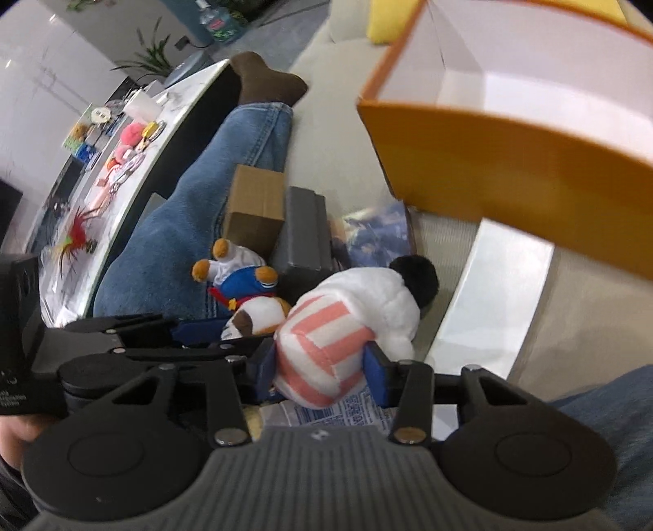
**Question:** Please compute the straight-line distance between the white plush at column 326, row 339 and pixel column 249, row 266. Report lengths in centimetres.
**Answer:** The distance is about 12.8 cm.

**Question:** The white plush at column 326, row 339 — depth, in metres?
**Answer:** I'd estimate 0.126 m.

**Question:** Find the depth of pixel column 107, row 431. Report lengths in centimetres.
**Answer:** Roughly 4.9 cm from the viewpoint.

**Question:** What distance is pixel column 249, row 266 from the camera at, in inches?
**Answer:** Around 9.2 in.

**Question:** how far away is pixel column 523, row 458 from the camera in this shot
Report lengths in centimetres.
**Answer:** Roughly 4.4 cm.

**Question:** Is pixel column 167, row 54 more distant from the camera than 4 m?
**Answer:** No.

